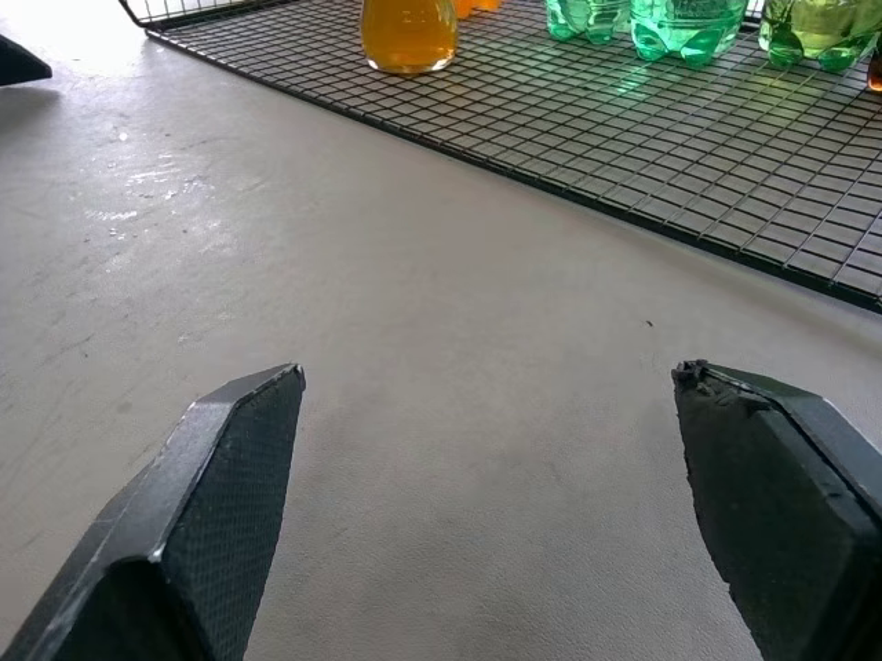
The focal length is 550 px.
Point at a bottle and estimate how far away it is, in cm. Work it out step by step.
Position in the image: (408, 35)
Edges: (363, 37), (455, 37)
Span in pixels = 455 − 363 = 92 px
True span ≈ 5.1 cm
Depth = focal length × true span / span in pixels = 550 × 5.1 / 92 = 30.5 cm
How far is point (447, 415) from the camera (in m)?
0.130
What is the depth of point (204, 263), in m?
0.182
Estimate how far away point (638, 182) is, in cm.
20.5
